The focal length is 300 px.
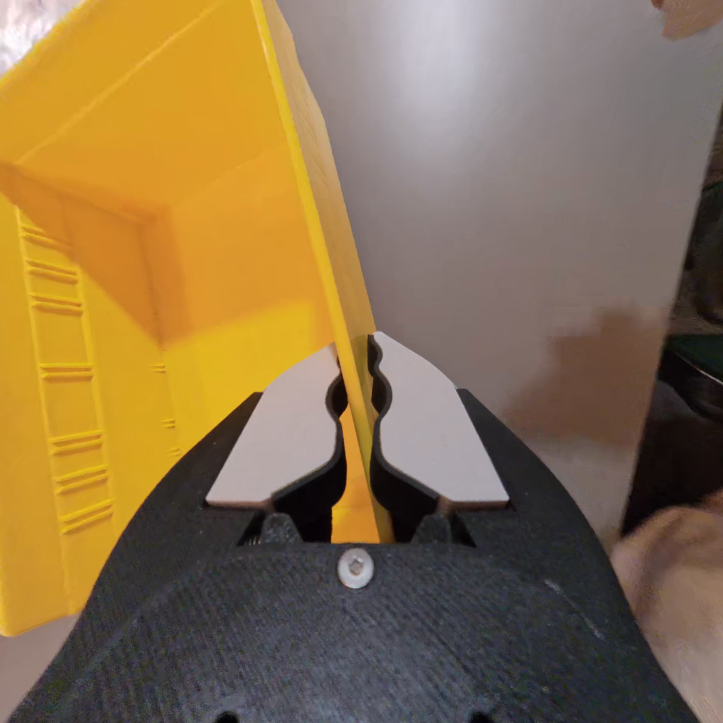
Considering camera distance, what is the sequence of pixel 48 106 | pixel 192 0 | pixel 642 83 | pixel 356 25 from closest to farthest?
1. pixel 192 0
2. pixel 48 106
3. pixel 642 83
4. pixel 356 25

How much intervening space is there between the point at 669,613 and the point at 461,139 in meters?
0.339

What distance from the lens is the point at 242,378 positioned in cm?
22.5

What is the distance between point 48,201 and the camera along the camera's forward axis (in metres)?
0.204

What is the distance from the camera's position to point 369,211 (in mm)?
226

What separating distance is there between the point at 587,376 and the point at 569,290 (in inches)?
2.21

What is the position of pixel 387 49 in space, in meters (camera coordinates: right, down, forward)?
(0.019, -0.235, 0.228)

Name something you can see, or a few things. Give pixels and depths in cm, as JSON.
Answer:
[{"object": "yellow bin", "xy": [156, 234], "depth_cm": 24.9}, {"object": "grey table", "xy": [508, 156], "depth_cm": 20.7}]

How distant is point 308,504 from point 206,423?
0.197 metres

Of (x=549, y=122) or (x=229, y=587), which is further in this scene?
(x=549, y=122)

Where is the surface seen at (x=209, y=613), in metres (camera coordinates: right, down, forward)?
(-0.023, 0.037, 0.045)

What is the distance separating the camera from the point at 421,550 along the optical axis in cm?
5.2

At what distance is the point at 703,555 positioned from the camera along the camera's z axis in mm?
203

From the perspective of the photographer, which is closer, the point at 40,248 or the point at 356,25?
the point at 40,248

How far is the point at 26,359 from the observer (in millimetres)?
177

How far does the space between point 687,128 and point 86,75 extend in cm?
34.6

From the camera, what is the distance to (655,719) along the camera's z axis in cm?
3.8

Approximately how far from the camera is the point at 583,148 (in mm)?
198
